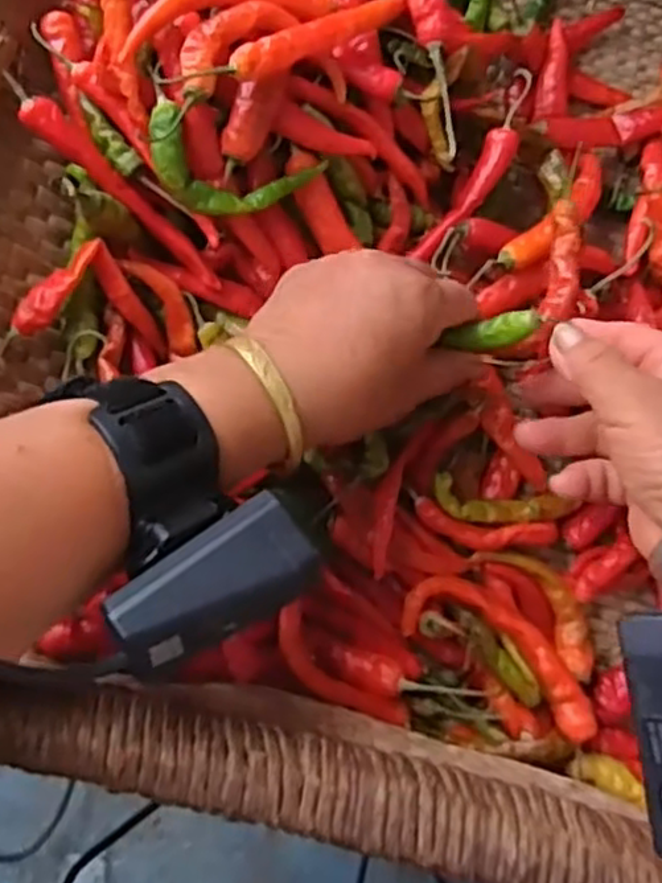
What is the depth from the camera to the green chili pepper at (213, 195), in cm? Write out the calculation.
Edge pixels: (149, 114), (309, 182)
True span across the view ≈ 7.7 cm
Span in pixels = √((309 − 149)² + (182 − 114)²) = 174 px
Focal length ≈ 850 px
Depth = focal length × true span / span in pixels = 850 × 7.7 / 174 = 37.6 cm
